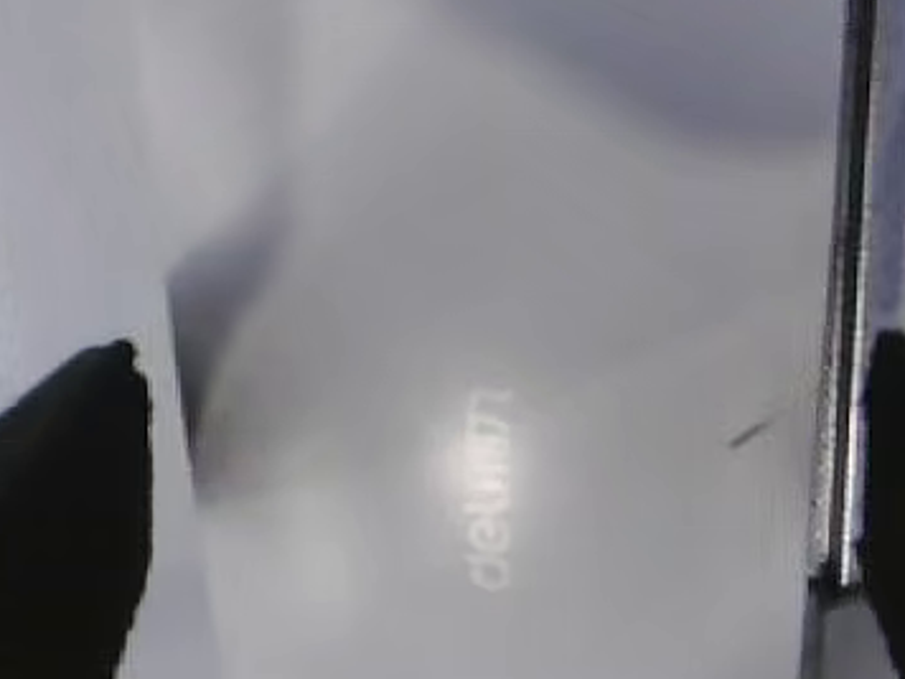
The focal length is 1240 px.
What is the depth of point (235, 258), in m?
0.114
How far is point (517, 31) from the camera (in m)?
0.105
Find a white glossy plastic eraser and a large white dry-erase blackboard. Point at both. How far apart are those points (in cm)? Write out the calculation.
White glossy plastic eraser: at (494, 281), depth ≈ 11.1 cm
Large white dry-erase blackboard: at (865, 100), depth ≈ 13.1 cm
Difference in the image plane ≈ 4.2 cm
Depth difference = 13.1 - 11.1 = 2.0 cm
Distance = √(difference in the image plane² + depth difference²) = √(4.2² + 2.0²) = 4.7 cm
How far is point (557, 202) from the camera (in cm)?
10.8
